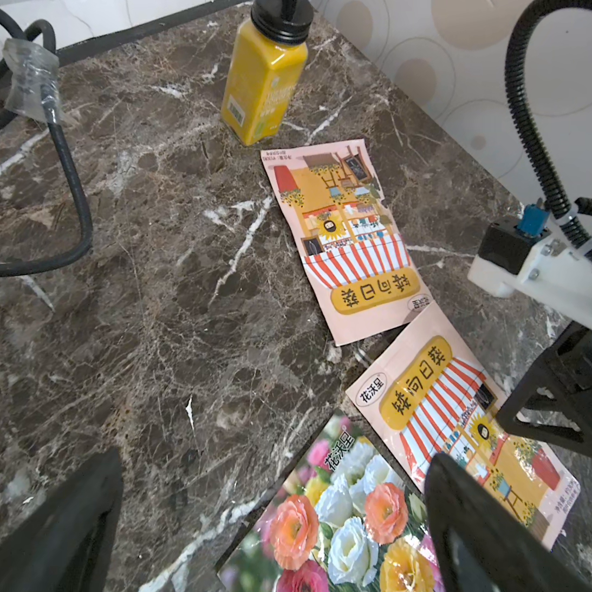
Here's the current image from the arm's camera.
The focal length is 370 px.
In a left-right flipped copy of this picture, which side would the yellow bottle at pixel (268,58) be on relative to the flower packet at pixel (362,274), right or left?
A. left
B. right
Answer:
B.
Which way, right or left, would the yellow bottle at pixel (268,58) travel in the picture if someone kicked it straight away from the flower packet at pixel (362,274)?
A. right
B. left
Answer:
B.
